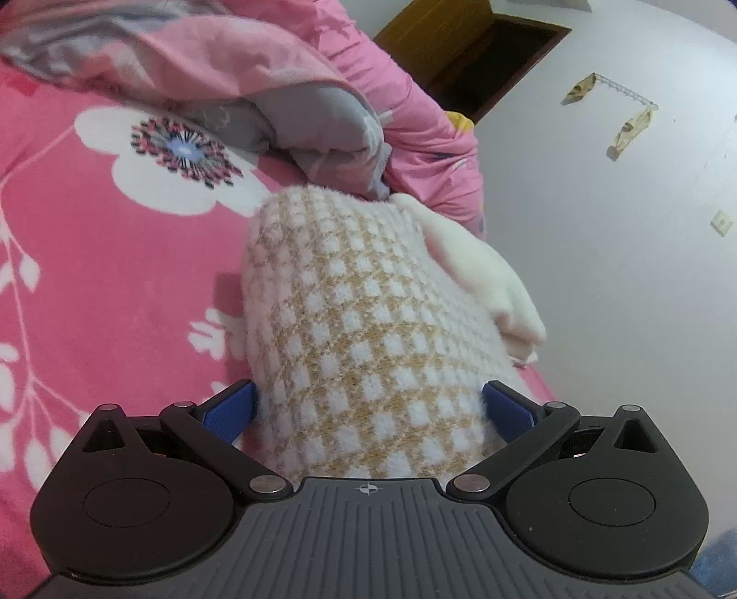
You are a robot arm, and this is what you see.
For this image, determine the depth of the spot at 390,25.
Roughly 167.2 cm from the viewpoint.
How far does the camera sit from the spot at 373,143?
I'd estimate 38.2 cm.
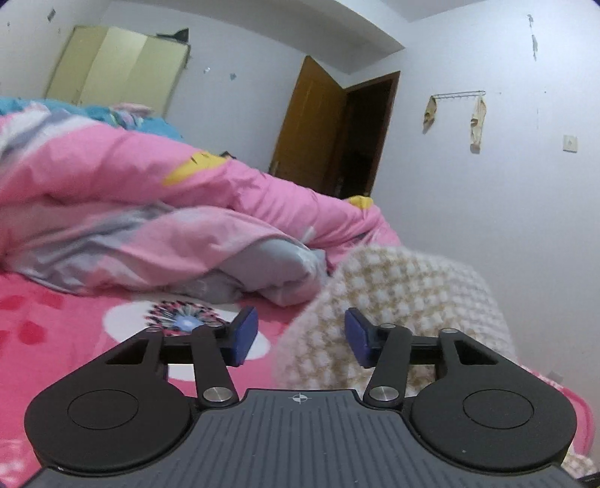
For this image, determine the depth of the spot at 177,50.
Roughly 158.9 cm from the viewpoint.
How far does the camera sit from the spot at 406,404?
I'd estimate 5.8 cm.
